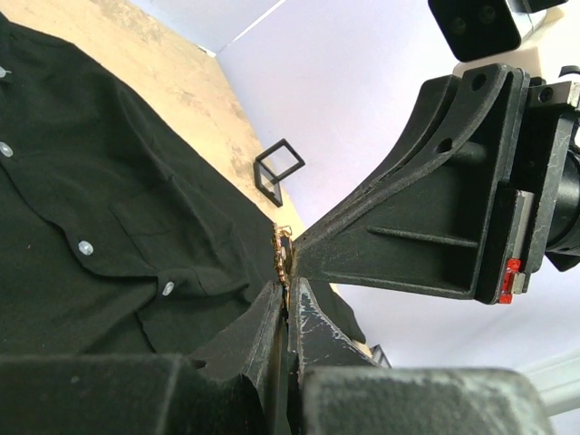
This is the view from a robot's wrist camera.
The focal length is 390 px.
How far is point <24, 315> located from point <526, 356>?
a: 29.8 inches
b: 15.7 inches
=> a: 29.8 inches
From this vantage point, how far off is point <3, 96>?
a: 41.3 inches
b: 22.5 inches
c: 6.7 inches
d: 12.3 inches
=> d: 12.3 inches
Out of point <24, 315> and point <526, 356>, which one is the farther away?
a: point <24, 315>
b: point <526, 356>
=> b: point <526, 356>
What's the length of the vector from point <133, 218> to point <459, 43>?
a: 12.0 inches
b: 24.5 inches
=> a: 12.0 inches
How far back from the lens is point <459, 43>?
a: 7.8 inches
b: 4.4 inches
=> a: 7.8 inches
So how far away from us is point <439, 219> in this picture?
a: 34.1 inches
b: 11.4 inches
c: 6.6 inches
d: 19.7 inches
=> c: 6.6 inches
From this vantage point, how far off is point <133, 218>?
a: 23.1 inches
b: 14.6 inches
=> b: 14.6 inches
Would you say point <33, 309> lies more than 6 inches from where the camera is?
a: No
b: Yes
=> b: Yes
